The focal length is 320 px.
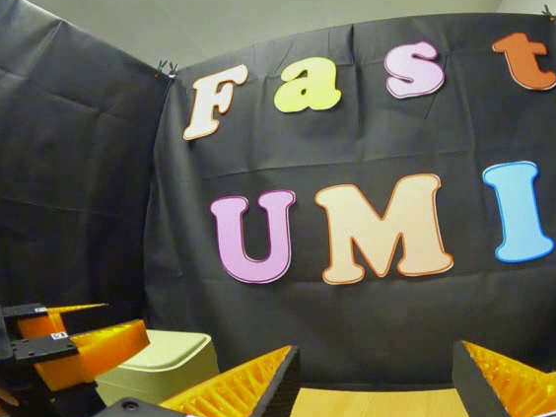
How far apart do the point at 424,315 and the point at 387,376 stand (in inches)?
9.16

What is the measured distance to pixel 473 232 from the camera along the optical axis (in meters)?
0.729

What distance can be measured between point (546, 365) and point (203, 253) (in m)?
1.157

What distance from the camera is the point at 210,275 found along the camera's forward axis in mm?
1096

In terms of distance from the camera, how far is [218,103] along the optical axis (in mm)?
1259

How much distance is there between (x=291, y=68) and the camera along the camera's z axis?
3.752ft

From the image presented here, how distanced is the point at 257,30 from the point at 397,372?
231.6 cm

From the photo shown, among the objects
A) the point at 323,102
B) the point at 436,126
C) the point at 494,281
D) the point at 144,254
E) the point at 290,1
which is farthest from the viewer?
the point at 290,1

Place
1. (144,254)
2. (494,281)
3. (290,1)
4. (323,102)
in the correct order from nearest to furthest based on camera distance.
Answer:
1. (494,281)
2. (323,102)
3. (144,254)
4. (290,1)

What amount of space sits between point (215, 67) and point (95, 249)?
3.222 feet

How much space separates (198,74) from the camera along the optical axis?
136.8 centimetres

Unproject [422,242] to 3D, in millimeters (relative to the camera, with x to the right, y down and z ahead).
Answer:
(379, 98, 792)

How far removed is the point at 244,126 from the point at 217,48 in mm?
1363

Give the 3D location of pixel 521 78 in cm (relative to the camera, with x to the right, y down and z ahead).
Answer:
(72.5, -49.9, 73.6)

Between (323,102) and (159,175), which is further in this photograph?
(159,175)

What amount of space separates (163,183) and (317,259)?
72.9 centimetres

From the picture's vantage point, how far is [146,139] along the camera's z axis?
1305mm

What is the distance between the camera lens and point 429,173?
2.698 feet

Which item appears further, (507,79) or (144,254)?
(144,254)

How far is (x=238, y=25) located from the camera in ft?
6.272

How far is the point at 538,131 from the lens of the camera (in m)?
0.686

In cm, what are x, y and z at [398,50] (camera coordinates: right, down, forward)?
(37.7, -63.7, 95.7)
